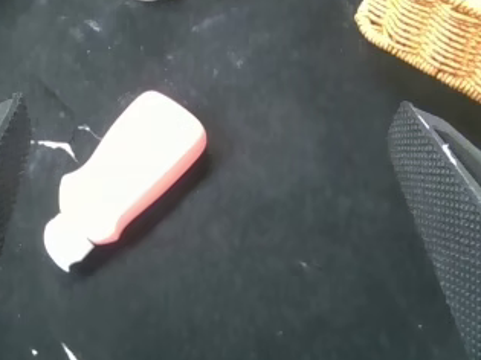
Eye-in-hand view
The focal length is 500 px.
Query: I'd like the real length of the pink bottle located at (153, 144), please. No need to be exact.
Result: Best guess, 12 centimeters.
Query: What would you say the width of the pink bottle located at (153, 144) is? No need to be exact.
Result: Looks like 4 centimeters.
Query: If I'm looking through this camera, how far away is the cap located at (69, 244)? No need to be exact.
Result: Around 29 centimeters.
